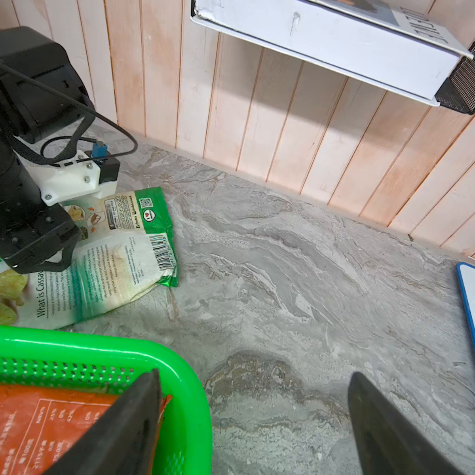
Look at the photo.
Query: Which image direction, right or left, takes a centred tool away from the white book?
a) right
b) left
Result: b)
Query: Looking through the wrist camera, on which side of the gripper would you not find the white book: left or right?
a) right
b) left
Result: b)
